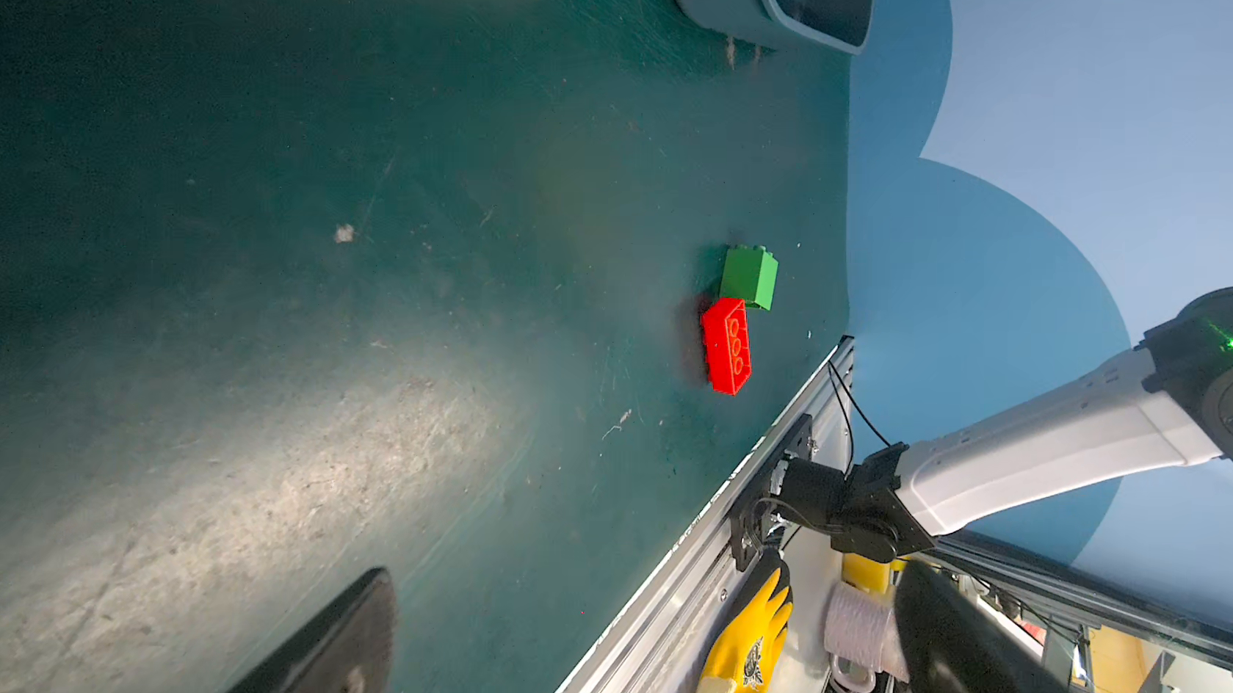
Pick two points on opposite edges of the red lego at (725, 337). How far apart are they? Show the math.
Actual span: about 7.1 cm
Edges: (722, 299), (731, 394)
Span in the image = sqrt((731 - 722)^2 + (394 - 299)^2) = 95 px
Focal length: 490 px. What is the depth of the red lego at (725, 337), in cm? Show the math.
Depth = focal length * actual span / span in the image = 490 * 7.1 / 95 = 36.6 cm
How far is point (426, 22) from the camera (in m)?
0.182
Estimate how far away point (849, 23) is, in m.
0.418
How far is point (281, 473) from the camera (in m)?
0.160
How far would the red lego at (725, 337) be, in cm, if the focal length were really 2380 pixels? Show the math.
Depth = focal length * actual span / span in the image = 2380 * 7.1 / 95 = 177.9 cm
